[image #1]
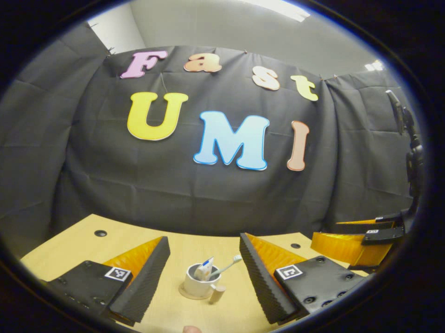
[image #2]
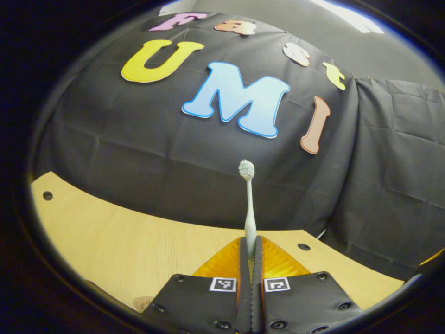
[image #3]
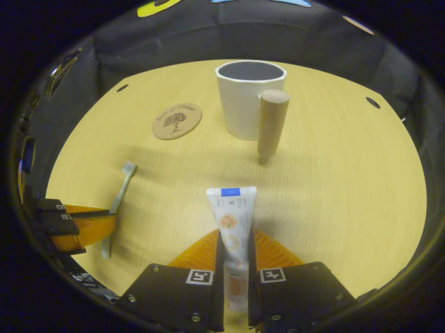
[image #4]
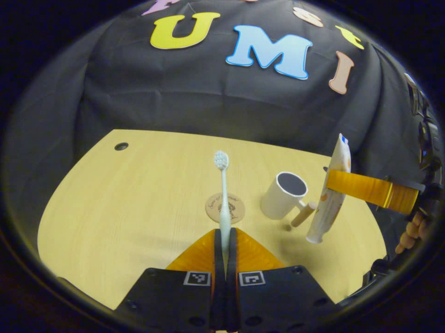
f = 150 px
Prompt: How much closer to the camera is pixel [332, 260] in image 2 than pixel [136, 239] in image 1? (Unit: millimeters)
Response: 162

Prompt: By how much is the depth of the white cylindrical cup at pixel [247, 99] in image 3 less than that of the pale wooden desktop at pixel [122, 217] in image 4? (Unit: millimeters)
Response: 158

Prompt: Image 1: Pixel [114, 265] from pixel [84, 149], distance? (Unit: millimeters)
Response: 1000

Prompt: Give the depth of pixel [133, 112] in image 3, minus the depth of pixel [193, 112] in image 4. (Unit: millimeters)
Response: -479

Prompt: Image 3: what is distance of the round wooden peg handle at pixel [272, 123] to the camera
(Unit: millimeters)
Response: 102

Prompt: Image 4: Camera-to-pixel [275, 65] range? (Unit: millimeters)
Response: 544

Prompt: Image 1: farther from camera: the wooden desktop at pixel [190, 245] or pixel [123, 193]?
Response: pixel [123, 193]

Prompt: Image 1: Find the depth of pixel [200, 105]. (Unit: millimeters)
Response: 815

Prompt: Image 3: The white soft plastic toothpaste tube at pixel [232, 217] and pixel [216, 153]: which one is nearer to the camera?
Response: white soft plastic toothpaste tube at pixel [232, 217]

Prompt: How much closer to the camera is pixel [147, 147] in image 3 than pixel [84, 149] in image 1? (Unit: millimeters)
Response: 431

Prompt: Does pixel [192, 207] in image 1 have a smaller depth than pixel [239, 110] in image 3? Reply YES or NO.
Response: NO

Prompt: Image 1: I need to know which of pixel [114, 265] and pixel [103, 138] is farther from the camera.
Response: pixel [103, 138]

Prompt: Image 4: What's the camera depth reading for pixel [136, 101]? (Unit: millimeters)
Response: 658

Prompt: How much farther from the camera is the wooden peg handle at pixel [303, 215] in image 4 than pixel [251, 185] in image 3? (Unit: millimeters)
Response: 124

